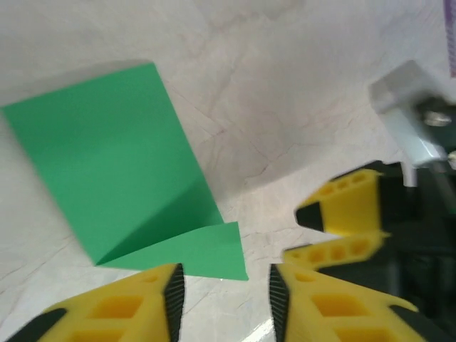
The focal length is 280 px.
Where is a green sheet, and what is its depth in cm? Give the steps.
Position in the image: (103, 139)
Edge pixels: (63, 211), (190, 149)
Apparent size = √((190 - 63)² + (211 - 149)²) = 141 px
Actual size ≈ 9.3 cm
Distance = focal length · actual size / apparent size = 280 · 9.3 / 141 = 18.5 cm
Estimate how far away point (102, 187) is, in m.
0.18
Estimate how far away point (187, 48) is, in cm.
20.7
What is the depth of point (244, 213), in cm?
24.1
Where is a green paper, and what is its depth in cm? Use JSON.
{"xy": [208, 251], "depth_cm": 22.2}
